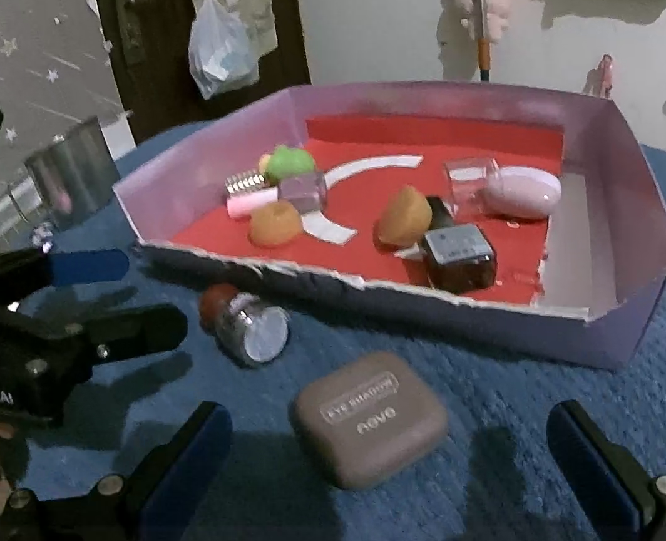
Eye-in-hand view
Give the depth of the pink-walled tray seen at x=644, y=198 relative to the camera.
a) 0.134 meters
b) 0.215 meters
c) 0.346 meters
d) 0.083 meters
a
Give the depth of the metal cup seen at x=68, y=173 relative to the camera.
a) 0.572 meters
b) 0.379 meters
b
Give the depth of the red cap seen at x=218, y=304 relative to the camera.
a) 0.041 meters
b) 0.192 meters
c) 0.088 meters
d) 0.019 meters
b
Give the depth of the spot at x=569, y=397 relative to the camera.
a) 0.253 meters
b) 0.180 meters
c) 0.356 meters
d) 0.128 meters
d
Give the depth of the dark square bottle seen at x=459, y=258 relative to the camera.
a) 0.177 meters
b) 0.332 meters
a
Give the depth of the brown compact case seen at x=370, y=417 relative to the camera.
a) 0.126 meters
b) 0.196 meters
a
